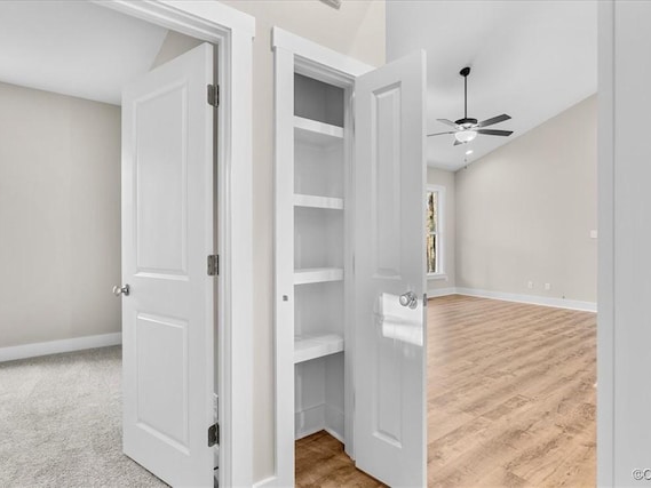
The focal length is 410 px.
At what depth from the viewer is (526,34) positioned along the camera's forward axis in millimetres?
4637

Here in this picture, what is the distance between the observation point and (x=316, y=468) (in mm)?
2131

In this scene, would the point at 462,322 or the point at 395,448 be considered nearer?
the point at 395,448

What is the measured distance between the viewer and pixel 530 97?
240 inches

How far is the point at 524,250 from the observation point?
24.2 feet

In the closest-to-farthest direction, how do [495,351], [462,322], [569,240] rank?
[495,351]
[462,322]
[569,240]

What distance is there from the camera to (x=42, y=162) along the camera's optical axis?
418cm

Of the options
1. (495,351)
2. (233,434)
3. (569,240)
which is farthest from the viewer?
(569,240)

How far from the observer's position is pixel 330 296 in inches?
99.6

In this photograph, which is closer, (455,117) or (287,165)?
(287,165)

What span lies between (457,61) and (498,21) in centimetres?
57

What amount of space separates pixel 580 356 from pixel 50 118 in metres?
5.79

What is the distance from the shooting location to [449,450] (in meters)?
2.24

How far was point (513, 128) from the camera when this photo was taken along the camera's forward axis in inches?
276

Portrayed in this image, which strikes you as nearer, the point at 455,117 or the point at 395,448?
the point at 395,448

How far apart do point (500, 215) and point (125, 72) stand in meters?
6.57

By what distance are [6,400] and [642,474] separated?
3854 millimetres

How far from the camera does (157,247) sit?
202 cm

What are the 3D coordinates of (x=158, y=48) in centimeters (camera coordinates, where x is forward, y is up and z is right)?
(337, 158, -134)

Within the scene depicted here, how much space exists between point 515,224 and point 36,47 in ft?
23.8

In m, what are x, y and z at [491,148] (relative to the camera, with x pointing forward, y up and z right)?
(7.68, 1.81, 3.13)

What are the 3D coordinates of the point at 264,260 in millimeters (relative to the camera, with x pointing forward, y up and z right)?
(1877, -72, -273)

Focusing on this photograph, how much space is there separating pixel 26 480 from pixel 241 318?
1403 millimetres
